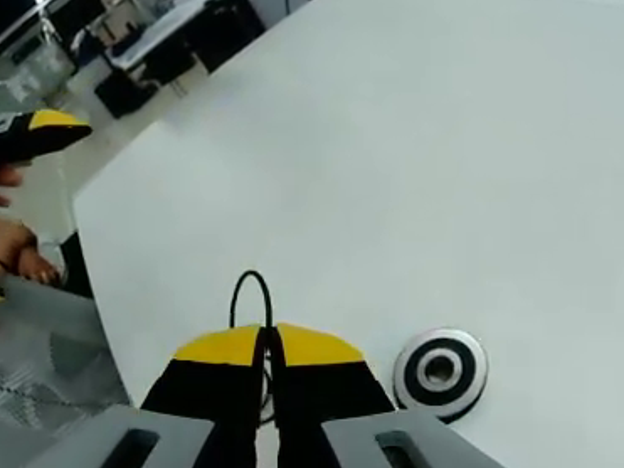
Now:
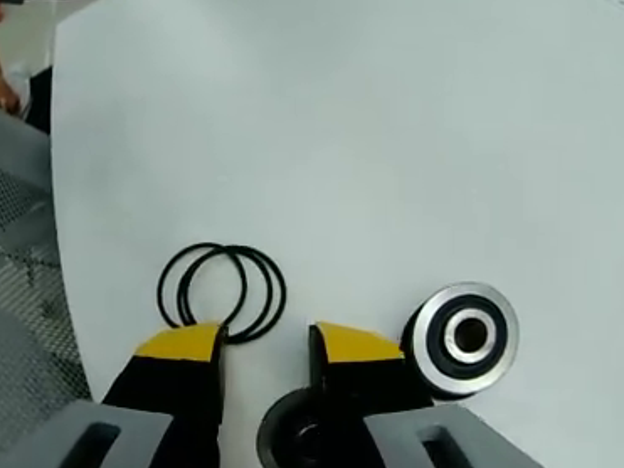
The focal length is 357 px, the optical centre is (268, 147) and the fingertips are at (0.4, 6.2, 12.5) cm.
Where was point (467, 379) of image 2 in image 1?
[438, 404]
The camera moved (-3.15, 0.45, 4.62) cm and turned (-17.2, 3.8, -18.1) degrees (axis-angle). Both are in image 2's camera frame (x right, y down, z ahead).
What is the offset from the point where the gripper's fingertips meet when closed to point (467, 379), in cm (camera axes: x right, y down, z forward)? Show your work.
Same point in image 1: (438, 404)
Lens distortion: too large to triangulate
Depth by eye ≈ 8.6 cm
Right of the camera ≈ 6.6 cm
Down from the camera ≈ 7.7 cm
Offset = (right, down, depth) - fingertips = (6.6, 7.7, 8.6) - (0.4, 6.2, 12.5) = (6.2, 1.5, -3.9) cm
Is that point where the fingertips would close? no
